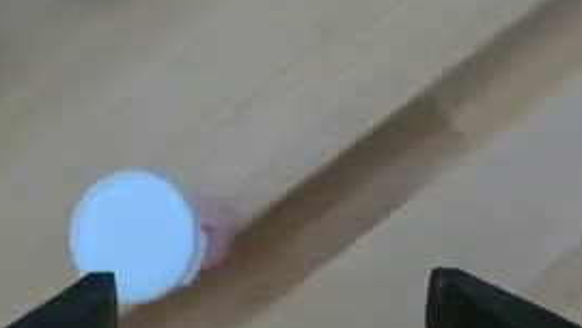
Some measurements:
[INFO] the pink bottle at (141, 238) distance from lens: 134 mm
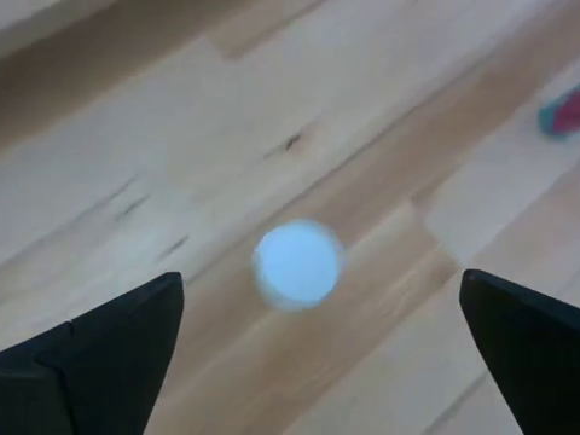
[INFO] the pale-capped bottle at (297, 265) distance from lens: 122 mm
